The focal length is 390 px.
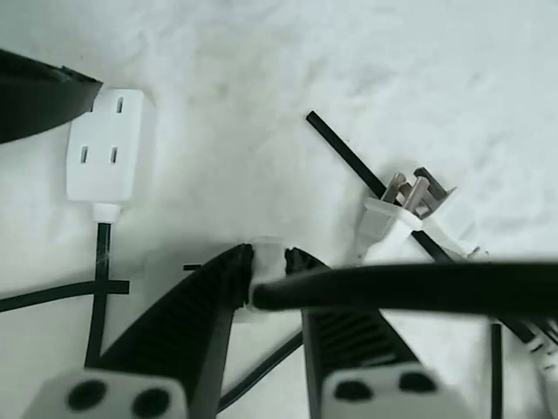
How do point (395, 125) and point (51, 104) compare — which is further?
point (395, 125)

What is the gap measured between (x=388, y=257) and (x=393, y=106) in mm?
70

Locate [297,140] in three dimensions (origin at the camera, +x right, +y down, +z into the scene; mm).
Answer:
(5, -31, 176)

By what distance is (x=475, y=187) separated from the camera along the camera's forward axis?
17.3 cm

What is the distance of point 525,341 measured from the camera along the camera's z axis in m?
0.155

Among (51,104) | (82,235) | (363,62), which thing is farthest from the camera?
(363,62)

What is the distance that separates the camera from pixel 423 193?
0.524 ft

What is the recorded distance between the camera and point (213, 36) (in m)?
0.188

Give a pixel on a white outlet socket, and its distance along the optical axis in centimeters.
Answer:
(104, 145), 16.1 centimeters

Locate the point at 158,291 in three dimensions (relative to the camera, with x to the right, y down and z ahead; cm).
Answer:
(-5.2, 3.3, 16.0)

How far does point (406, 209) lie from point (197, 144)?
94 mm

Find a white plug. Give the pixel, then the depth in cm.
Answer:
(266, 259), 13.0 cm

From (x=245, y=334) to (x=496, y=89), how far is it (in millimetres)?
158

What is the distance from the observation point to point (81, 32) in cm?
18.6

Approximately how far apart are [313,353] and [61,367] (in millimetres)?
115

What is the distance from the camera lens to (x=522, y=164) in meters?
0.176

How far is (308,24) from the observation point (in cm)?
19.0

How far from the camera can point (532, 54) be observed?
0.621 feet

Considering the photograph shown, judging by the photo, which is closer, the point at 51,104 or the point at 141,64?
the point at 51,104
